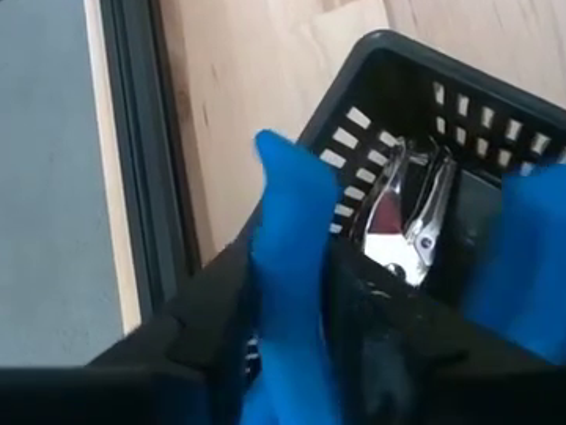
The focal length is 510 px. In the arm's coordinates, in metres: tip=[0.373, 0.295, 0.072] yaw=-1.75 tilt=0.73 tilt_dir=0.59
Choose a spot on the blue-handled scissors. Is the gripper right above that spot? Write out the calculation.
Blue-handled scissors: pixel (411, 257)
Spot straight below the gripper: (288, 263)
Gap right in the image ≈ 0.008 m
Gap up in the image ≈ 0.000 m
Image right, in the arm's axes = (cos(yaw), sin(yaw)) = (cos(-1.75), sin(-1.75)) = (-0.178, -0.984)
Image up, in the arm's axes = (-sin(yaw), cos(yaw)) = (0.984, -0.178)
Move = gap right × image right + gap up × image up = 0.008 × (-0.178, -0.984) + 0.000 × (0.984, -0.178) = (-0.001, -0.008) m
Target = tip + move = (0.373, 0.295) + (-0.001, -0.008) = (0.372, 0.287) m
Length of the move = √((-0.001)² + (-0.008)²) = 0.008 m
Lined up (within 0.02 m)? 0.008 < 0.02, so yes
